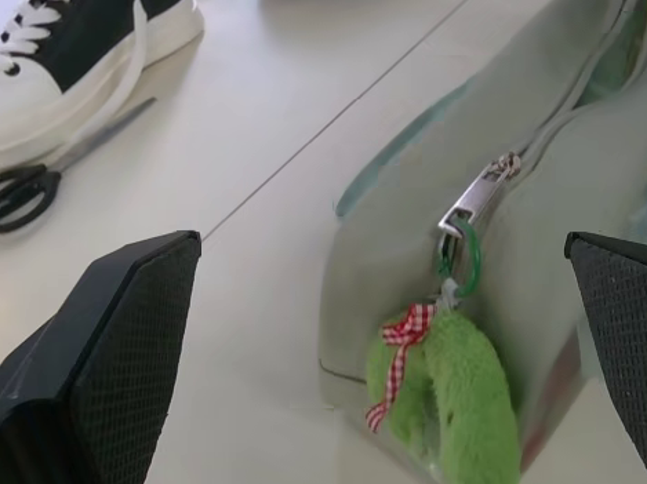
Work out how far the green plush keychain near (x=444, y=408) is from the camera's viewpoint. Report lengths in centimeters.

15 cm

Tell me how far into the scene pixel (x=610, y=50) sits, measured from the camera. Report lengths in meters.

0.20 m

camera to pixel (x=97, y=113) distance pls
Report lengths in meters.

0.44 m

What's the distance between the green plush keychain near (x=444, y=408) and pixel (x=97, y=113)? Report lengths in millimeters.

394 mm

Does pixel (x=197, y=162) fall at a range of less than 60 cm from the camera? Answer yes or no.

yes

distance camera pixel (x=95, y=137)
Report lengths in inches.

17 in

